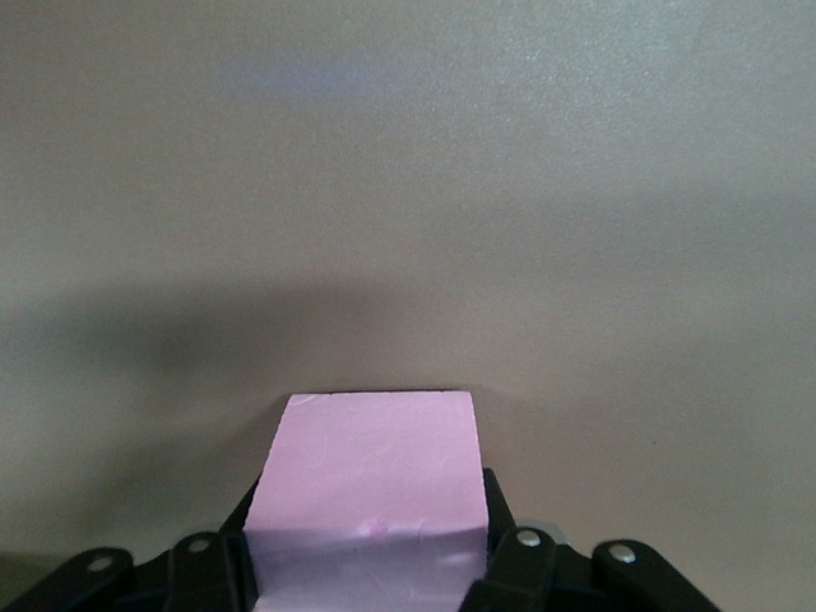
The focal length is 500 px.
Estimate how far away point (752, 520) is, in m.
0.196
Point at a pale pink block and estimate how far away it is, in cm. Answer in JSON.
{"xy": [366, 519], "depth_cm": 11.4}
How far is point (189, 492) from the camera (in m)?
0.188
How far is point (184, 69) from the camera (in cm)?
15.3
